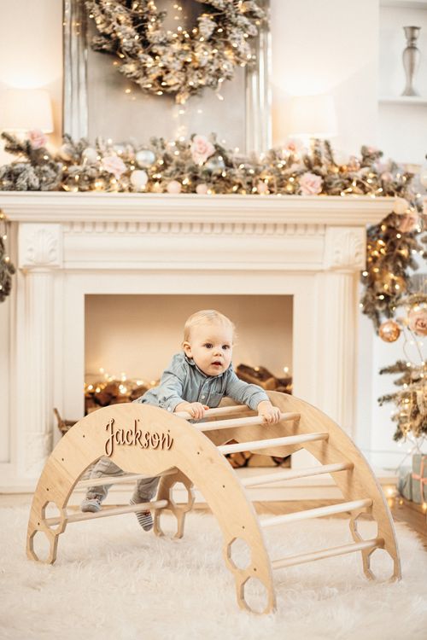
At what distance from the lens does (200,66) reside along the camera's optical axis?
4027 mm

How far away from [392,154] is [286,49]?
2.78 ft

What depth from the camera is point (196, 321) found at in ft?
9.30

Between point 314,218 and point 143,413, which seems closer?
point 143,413

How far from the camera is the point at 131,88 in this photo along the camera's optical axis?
405cm

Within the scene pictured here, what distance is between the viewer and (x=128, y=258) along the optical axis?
156 inches

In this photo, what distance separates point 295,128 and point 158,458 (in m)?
2.12

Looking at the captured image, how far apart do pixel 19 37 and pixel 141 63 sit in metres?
0.58

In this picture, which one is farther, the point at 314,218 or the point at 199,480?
the point at 314,218

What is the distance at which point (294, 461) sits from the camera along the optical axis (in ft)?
13.6

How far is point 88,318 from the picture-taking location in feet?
14.7

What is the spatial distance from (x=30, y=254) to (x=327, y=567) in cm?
195

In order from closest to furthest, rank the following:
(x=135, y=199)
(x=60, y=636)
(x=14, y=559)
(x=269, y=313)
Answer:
(x=60, y=636) → (x=14, y=559) → (x=135, y=199) → (x=269, y=313)

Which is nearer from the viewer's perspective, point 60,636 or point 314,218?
point 60,636

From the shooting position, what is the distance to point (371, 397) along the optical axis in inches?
175

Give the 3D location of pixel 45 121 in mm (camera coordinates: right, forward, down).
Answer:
(-752, 3904, -890)

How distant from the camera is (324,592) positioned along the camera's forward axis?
247 centimetres

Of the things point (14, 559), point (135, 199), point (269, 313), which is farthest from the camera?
point (269, 313)

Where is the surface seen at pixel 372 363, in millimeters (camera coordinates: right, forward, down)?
(805, 4402, 218)

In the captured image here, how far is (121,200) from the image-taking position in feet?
12.4

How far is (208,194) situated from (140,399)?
1219 mm

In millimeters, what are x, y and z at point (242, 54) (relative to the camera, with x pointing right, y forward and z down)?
(133, 4047, -1236)

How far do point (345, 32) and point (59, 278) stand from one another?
184cm
